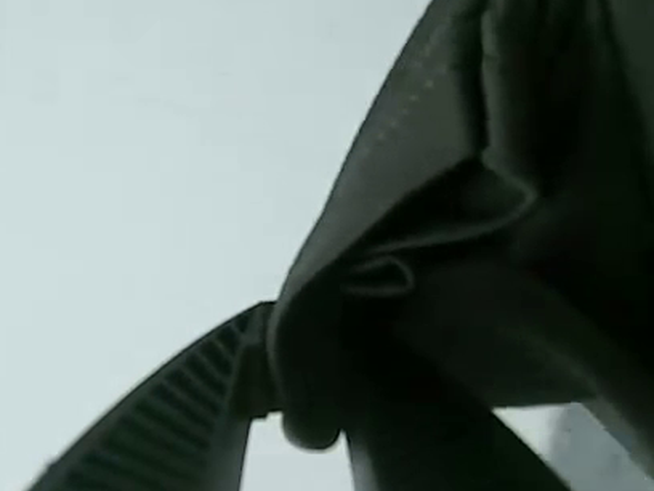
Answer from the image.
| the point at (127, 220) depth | 35.7 cm |
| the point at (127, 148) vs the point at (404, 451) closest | the point at (404, 451) |
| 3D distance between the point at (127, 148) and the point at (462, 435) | 28.4 cm |
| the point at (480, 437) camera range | 9.8 cm |
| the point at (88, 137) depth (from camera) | 34.6 cm |
